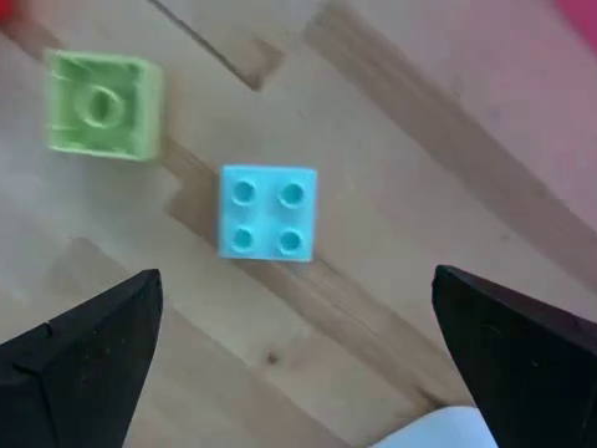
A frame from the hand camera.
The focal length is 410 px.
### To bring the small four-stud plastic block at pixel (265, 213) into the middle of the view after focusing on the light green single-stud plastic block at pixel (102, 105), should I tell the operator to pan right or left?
right

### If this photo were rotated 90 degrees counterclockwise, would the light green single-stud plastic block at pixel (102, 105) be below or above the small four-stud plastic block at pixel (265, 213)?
below

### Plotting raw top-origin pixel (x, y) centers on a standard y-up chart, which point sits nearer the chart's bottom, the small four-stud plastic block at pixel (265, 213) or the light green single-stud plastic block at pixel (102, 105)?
the light green single-stud plastic block

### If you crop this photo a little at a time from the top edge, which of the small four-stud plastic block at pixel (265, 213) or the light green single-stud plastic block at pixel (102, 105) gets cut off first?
the light green single-stud plastic block

